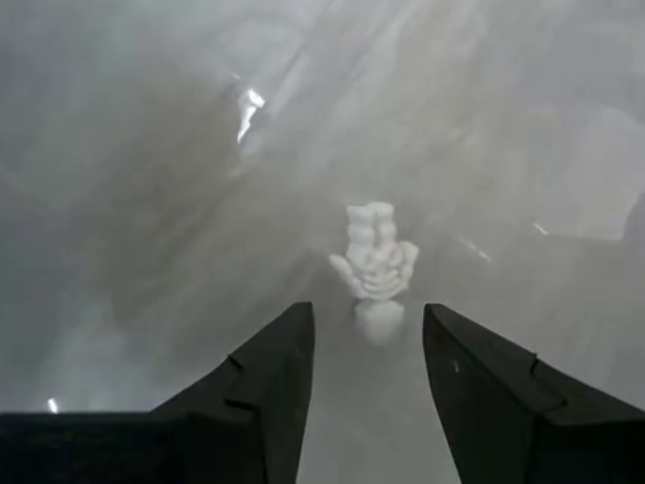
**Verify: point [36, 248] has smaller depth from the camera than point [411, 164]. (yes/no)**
yes

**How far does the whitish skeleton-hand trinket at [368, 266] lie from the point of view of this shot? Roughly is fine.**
11 cm

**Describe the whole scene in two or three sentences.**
A small white object shaped like a hand, with ridged finger-like parts and a rounded base, lies on a glossy grey surface with streaky brownish patches. Two black gripper fingers reach in from the bottom left and bottom right, on either side of the space just below it. A few bright reflections shine on the surface.

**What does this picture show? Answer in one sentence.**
It shows a small white hand-shaped trinket on a shiny grey surface, with a pair of black gripper fingers near it.

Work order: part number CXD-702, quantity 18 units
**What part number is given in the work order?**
CXD-702

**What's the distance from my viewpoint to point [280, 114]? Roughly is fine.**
10 cm

